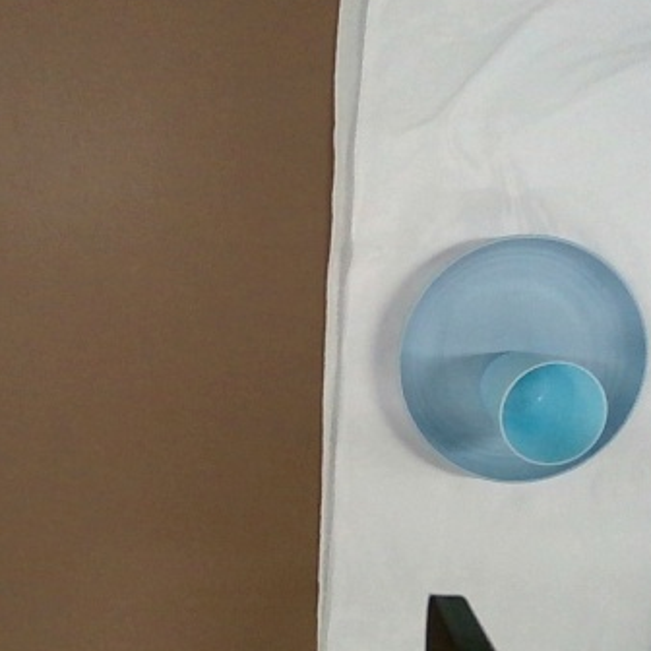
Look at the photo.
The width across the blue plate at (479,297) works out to 195 millimeters.
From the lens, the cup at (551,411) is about 566 millimeters away.
